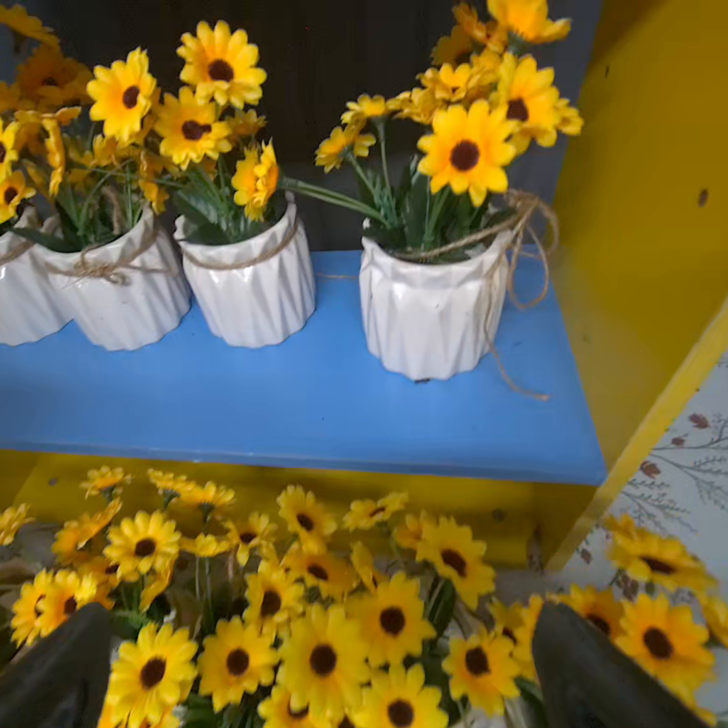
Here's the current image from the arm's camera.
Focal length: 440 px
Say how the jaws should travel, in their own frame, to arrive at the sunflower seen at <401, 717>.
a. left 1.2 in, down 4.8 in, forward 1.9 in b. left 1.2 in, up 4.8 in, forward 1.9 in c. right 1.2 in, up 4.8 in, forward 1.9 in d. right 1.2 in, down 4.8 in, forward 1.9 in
d
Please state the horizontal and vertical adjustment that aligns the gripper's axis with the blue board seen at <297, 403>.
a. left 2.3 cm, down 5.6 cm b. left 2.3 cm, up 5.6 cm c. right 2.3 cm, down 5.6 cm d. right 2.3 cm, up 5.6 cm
a
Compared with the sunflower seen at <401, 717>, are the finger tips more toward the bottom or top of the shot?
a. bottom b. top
b
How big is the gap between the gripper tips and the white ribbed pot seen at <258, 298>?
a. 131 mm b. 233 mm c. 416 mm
b
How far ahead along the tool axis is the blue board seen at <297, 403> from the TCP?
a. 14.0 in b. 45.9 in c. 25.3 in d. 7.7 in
d
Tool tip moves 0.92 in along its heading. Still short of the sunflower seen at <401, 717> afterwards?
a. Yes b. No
a
